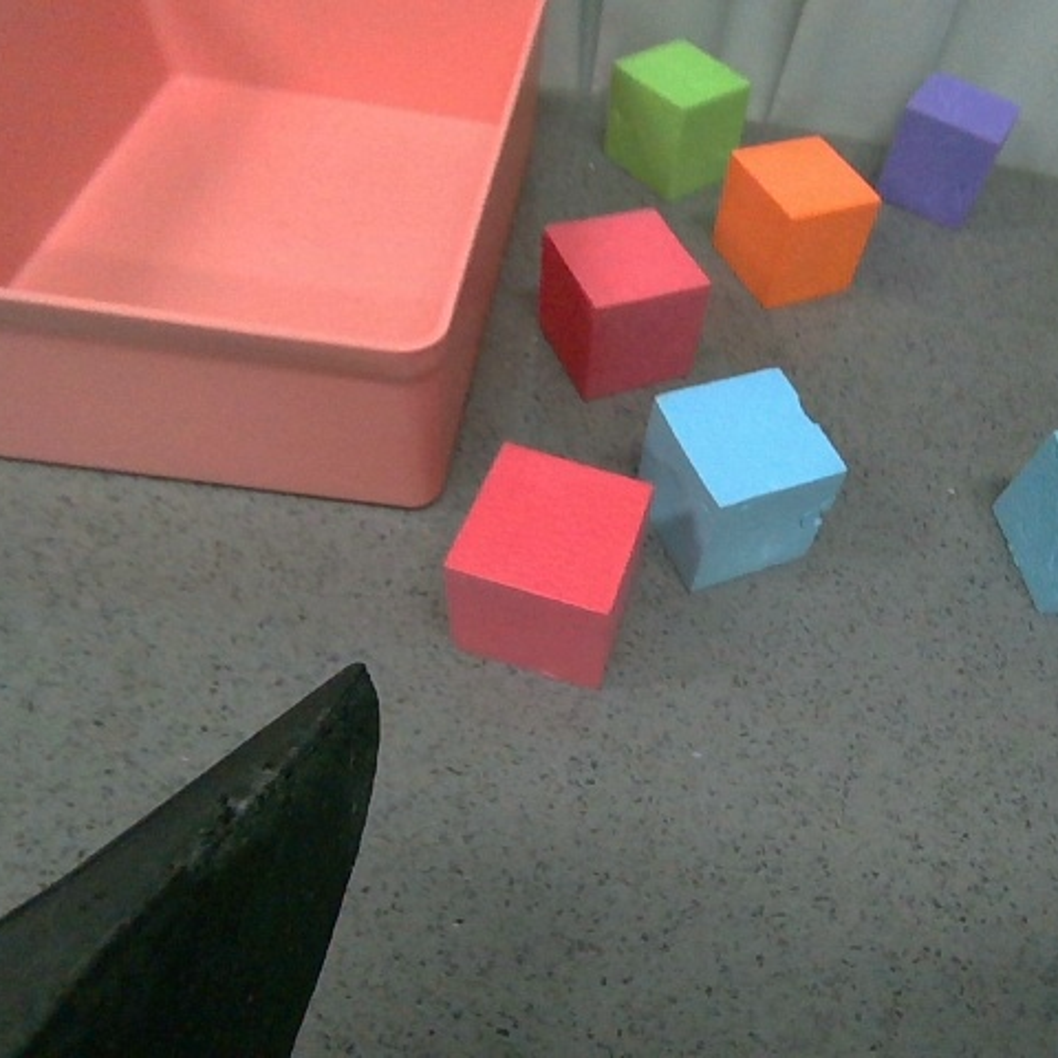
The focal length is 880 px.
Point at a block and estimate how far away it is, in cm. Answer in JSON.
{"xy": [743, 472], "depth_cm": 33.1}
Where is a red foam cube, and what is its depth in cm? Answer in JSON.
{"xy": [543, 556], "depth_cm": 30.0}
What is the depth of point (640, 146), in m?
0.531
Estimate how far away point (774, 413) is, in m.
0.351
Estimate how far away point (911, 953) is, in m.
0.296
